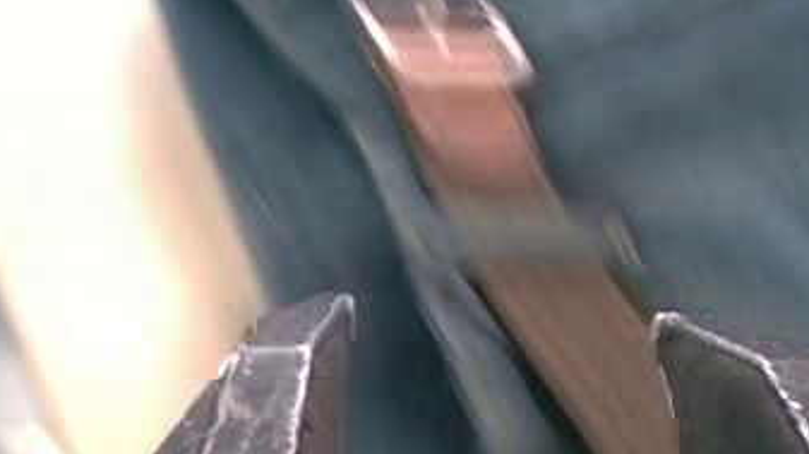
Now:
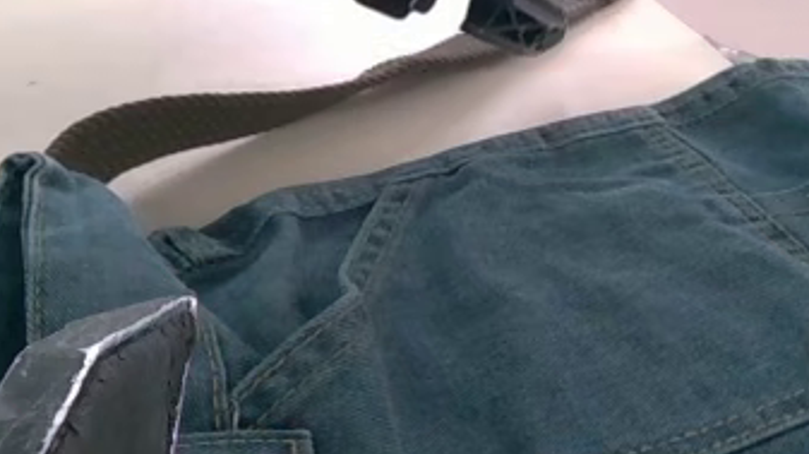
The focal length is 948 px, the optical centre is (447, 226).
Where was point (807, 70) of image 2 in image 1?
out of view
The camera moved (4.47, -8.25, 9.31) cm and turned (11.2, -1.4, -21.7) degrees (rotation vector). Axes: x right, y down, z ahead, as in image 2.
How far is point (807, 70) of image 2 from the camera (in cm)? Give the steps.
Same point in image 1: out of view, so can't triangulate
Estimated depth: about 42.8 cm
